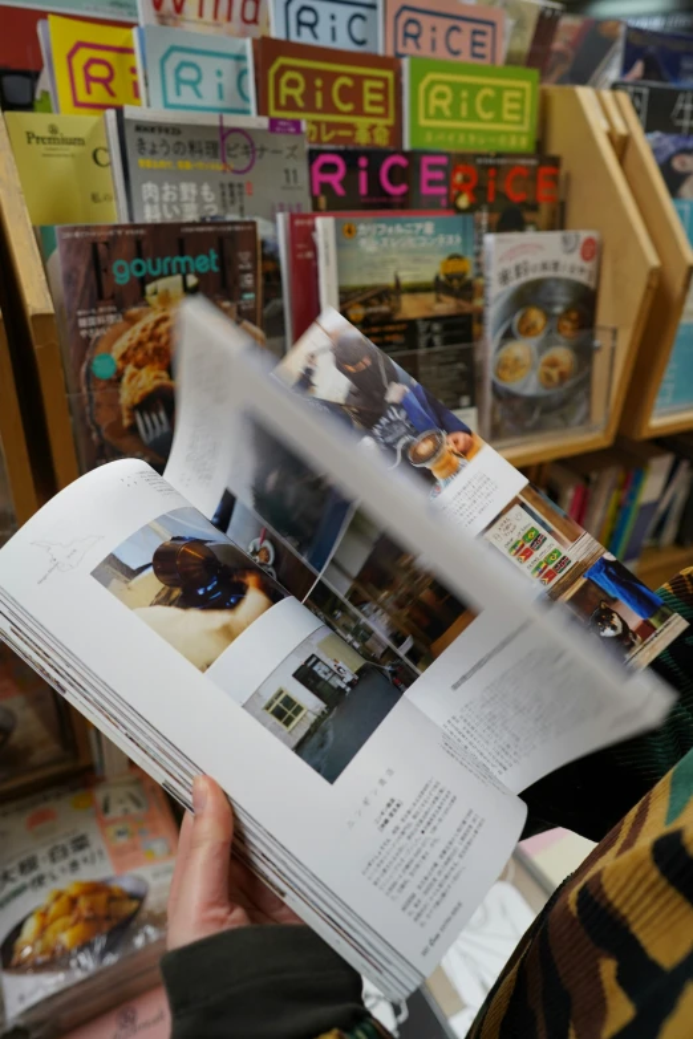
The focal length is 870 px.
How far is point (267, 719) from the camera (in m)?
0.36
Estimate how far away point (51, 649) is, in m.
0.37
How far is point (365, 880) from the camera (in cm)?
35.0
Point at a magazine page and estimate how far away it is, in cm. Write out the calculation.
Location: (401, 584)
Endpoints: (186, 345), (640, 727)
Size in the image = √((640 - 186)² + (727 - 345)²) = 593 px
Physical size ≈ 25.0 cm
Distance = focal length · physical size / size in the image = 870 · 25.0 / 593 = 36.7 cm
